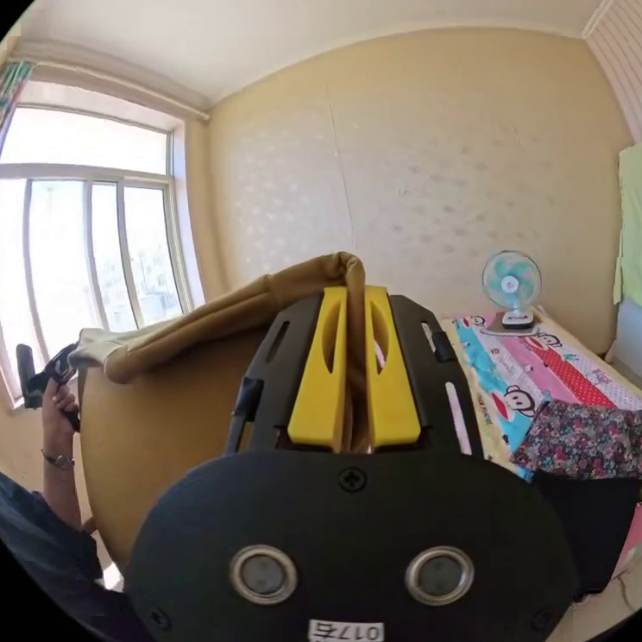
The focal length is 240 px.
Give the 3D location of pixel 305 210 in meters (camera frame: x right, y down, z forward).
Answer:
(-0.124, -0.795, 1.649)

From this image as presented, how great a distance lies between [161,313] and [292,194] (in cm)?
142.7

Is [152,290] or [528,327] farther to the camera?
[152,290]

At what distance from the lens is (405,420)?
0.06m

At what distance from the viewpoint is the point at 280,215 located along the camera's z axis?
1.74 m

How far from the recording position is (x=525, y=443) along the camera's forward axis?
474 millimetres

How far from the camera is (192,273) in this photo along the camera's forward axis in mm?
1930

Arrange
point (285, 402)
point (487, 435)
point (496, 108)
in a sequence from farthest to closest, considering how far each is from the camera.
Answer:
1. point (496, 108)
2. point (487, 435)
3. point (285, 402)

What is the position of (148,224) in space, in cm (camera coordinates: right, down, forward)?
(-148.1, -74.8, 168.2)

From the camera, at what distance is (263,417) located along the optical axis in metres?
0.07

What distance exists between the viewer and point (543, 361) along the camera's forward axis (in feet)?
2.39

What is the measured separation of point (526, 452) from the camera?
1.467ft

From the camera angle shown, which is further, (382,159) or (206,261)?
(206,261)

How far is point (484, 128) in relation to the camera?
3.109 ft

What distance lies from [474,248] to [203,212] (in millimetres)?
2182

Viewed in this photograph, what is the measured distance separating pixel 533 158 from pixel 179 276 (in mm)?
2796

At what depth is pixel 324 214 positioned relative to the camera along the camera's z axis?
63.29 inches

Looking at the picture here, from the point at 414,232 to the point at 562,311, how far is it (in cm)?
116.7

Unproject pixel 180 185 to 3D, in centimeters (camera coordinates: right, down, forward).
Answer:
(-126.9, -112.1, 174.2)

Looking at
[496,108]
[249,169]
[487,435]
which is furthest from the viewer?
[249,169]

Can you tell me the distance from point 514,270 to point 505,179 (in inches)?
22.70

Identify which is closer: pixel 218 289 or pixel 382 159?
pixel 382 159

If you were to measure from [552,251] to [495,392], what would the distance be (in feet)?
3.57
